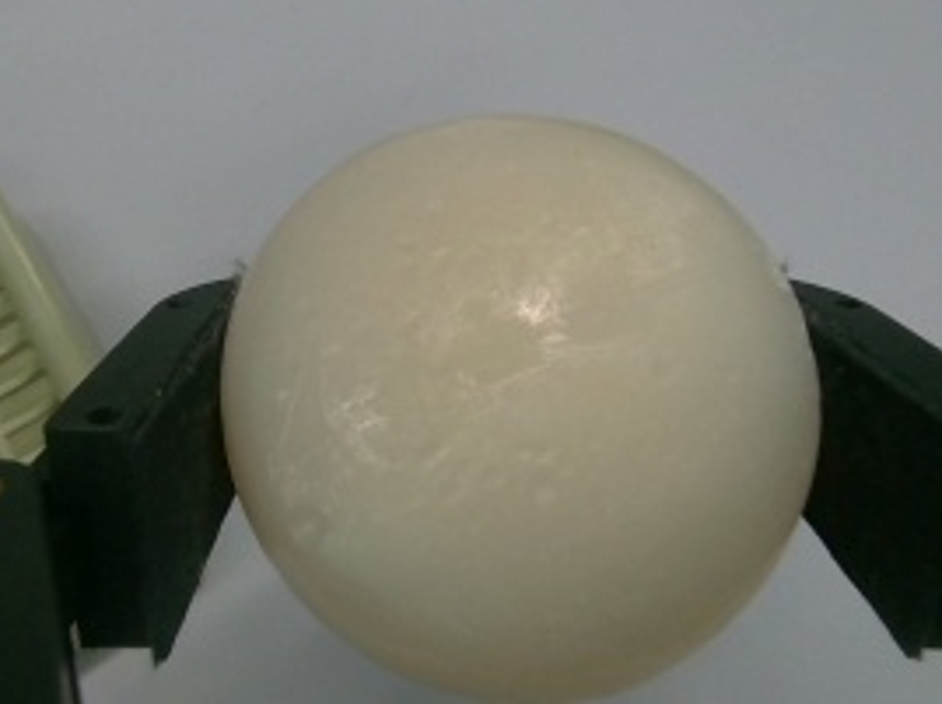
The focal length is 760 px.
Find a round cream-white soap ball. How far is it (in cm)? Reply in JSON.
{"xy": [520, 373], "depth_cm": 7.0}
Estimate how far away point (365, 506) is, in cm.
6.9
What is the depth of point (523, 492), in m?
0.067
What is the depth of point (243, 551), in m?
0.172
